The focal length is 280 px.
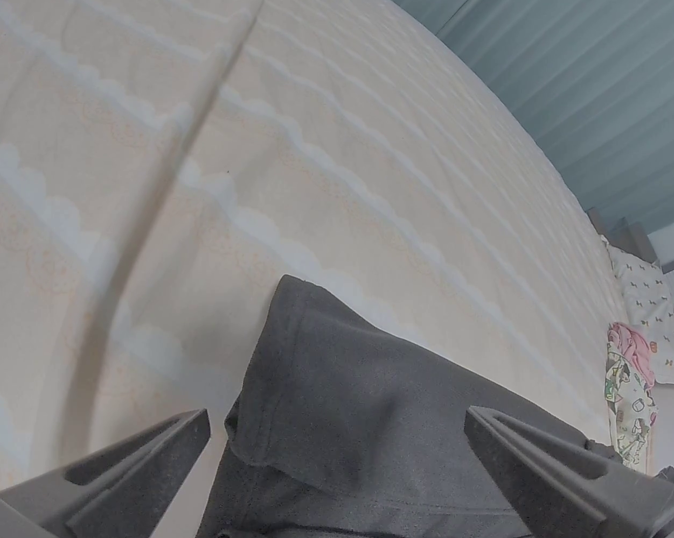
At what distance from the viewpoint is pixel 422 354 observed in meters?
0.15

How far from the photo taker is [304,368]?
11.6cm

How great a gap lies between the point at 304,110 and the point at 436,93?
13.06 inches

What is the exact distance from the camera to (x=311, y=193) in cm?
17.2

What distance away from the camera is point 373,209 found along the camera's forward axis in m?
0.20

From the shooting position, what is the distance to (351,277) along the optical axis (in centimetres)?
16.4

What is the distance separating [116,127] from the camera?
12.0cm

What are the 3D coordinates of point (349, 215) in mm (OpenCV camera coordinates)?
(8, -35, 183)

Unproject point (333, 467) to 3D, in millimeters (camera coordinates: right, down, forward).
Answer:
(-1, 89, 108)

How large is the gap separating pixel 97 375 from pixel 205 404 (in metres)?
0.04

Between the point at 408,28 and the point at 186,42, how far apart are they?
0.72m

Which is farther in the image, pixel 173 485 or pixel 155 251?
pixel 155 251

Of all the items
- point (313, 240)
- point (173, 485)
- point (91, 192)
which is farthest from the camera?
point (313, 240)

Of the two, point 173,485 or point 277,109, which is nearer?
point 173,485

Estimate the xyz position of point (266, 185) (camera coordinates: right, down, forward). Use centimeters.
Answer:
(-4.1, -4.9, 15.7)

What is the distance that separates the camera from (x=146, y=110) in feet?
0.44

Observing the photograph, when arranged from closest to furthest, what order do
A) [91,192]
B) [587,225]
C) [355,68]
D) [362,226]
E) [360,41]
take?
1. [91,192]
2. [362,226]
3. [355,68]
4. [360,41]
5. [587,225]

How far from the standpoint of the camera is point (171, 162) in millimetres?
130

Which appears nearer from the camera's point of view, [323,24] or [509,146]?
[323,24]

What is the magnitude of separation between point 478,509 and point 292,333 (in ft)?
0.57

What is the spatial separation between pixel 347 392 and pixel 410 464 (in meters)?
0.06

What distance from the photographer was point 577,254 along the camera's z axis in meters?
0.57

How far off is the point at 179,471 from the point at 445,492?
0.14m
